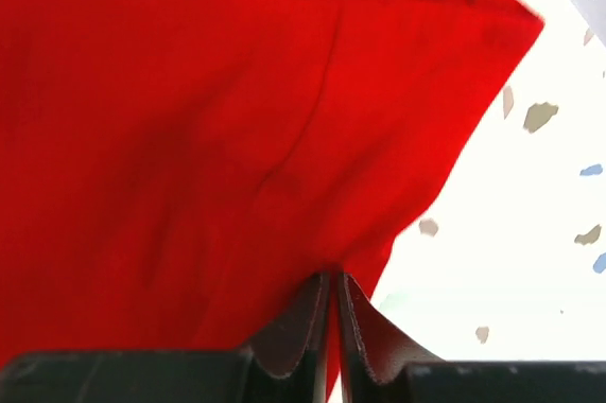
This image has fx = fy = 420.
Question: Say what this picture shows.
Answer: A dark two-fingered gripper is at the edge of a red cloth on a white speckled surface.

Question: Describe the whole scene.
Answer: A large piece of bright red fabric with soft folds fills most of the view. It lies over a white surface dotted with brown, grey and blue flecks. Two dark gripper fingers reach in from the bottom edge, with their tips close together at the fabric.

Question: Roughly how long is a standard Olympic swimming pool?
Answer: 50 metres

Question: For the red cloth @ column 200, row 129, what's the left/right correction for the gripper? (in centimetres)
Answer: left 3.8

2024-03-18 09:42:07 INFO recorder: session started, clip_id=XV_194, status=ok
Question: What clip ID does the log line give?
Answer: The clip ID is XV_194.

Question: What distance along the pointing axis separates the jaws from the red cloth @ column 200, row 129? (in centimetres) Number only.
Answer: 1.8

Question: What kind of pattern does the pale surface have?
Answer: Scattered irregular flecks, like terrazzo

